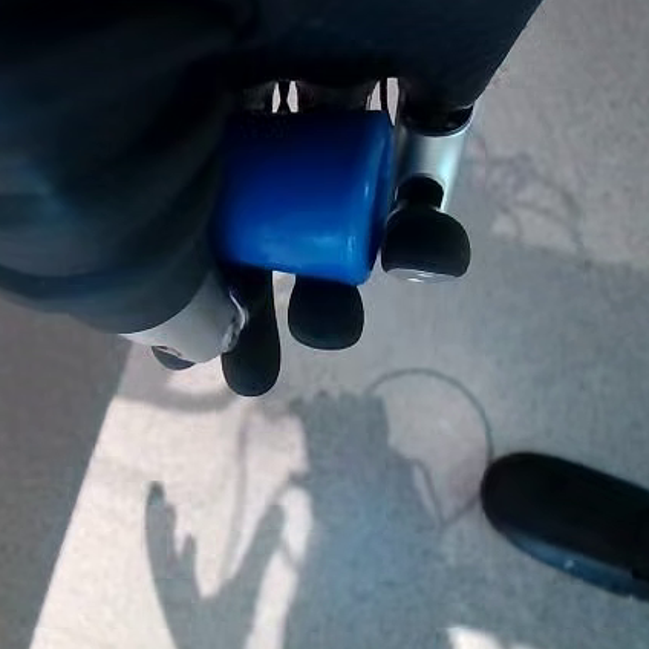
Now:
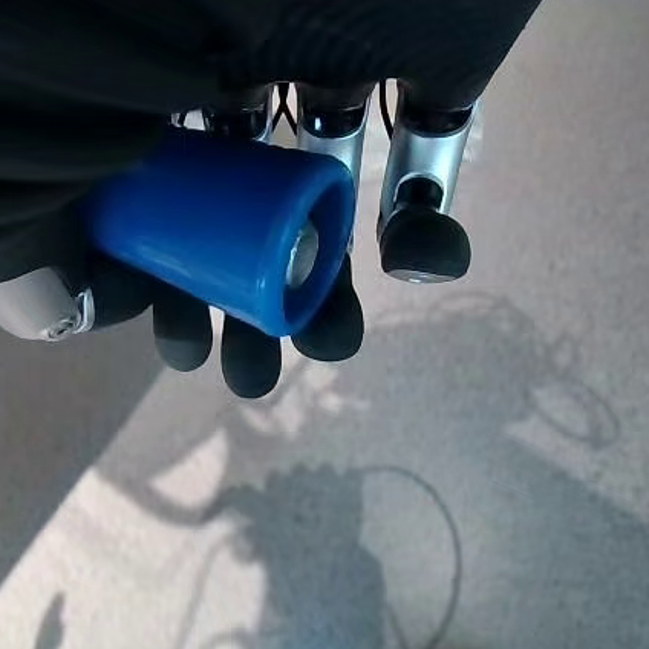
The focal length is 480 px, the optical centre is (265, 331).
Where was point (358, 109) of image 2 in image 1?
on the gripper
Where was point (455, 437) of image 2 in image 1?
hidden
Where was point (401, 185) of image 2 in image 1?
on the gripper
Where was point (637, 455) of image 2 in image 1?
[618, 232]
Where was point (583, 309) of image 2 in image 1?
[537, 111]
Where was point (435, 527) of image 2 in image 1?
[452, 358]
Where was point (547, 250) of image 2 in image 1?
hidden
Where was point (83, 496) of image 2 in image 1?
[109, 445]
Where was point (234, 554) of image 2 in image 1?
[274, 446]
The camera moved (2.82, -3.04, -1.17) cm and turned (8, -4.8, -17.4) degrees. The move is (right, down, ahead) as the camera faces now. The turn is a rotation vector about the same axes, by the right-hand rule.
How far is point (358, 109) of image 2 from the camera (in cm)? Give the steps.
Match in image 1: it moves with the camera, so can't triangulate
Depth by eye ~ 13.3 cm
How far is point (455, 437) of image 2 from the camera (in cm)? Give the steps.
Match in image 1: hidden, so can't triangulate
Depth by eye ~ 41.0 cm
